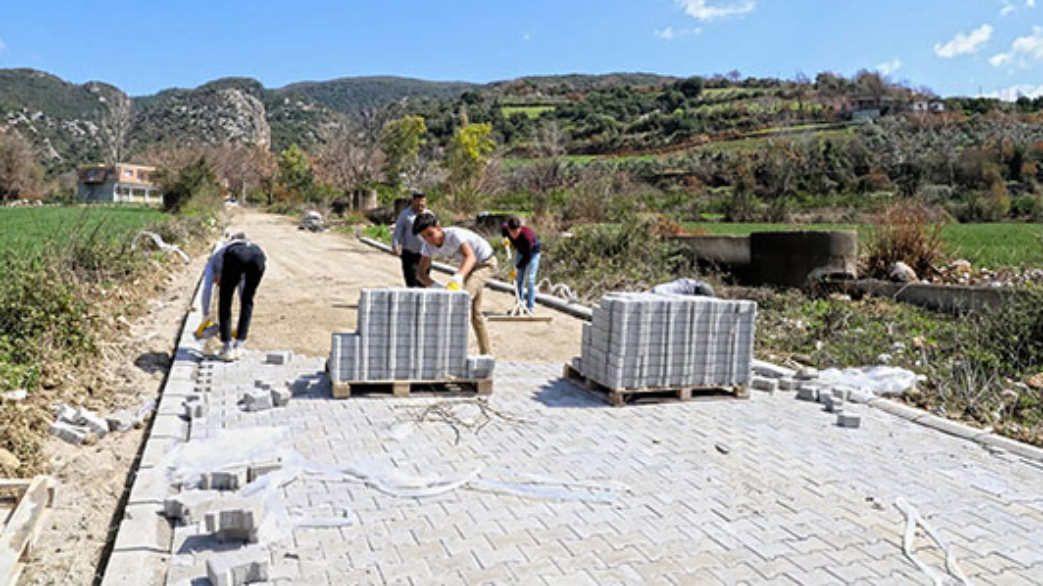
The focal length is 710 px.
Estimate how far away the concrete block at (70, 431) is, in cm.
497.7
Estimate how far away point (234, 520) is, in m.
3.44
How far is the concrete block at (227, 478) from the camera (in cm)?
413.3
